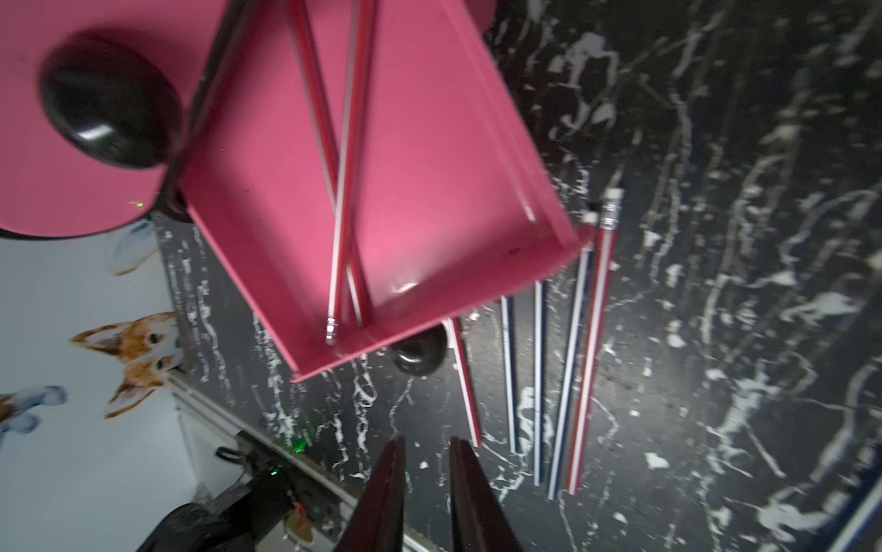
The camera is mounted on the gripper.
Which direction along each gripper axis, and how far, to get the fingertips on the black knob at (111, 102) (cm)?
8.5 centimetres left, 9.1 centimetres up, 3.0 centimetres forward.
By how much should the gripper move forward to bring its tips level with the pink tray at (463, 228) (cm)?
7.7 centimetres.
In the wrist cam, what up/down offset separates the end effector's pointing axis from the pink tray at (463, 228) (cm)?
4.3 centimetres up.
